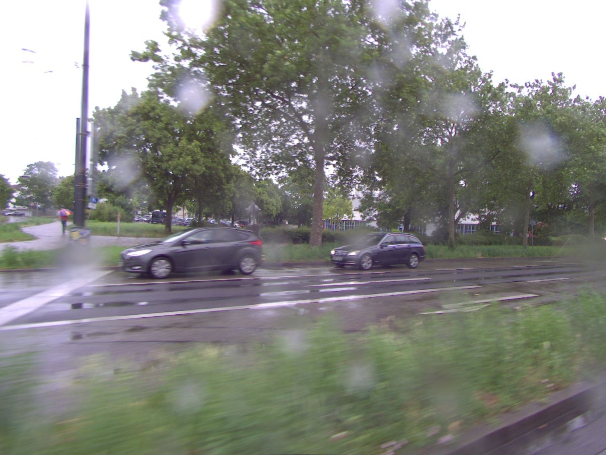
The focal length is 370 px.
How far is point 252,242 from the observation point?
12.0 m

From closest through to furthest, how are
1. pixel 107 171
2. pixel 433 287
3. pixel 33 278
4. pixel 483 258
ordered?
pixel 433 287
pixel 33 278
pixel 483 258
pixel 107 171

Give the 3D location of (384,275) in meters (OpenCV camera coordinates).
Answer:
(2.68, 1.49, 12.13)

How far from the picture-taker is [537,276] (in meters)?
13.1

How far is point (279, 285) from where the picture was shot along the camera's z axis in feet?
30.3

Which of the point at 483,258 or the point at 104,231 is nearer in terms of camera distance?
the point at 483,258

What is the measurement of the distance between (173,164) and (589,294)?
92.0 ft

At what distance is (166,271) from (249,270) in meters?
2.43

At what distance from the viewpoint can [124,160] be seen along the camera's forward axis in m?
29.2

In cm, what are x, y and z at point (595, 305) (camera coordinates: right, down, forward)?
(392, 100, 498)

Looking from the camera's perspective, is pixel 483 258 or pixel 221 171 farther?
pixel 221 171

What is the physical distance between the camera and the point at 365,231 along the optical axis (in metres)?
32.6

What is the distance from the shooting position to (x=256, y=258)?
1202cm

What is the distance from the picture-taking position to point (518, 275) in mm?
13614

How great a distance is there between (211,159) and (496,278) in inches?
1013

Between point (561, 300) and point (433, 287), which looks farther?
point (433, 287)

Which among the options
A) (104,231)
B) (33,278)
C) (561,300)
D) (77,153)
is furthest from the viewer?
(104,231)

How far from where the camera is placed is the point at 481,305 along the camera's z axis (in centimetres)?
441

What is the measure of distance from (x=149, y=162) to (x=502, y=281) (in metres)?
26.7

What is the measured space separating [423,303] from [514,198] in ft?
110

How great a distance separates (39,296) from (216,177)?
1203 inches

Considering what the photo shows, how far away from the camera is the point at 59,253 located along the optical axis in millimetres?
12475

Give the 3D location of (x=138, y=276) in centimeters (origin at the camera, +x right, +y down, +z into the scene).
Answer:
(-439, 126, 995)
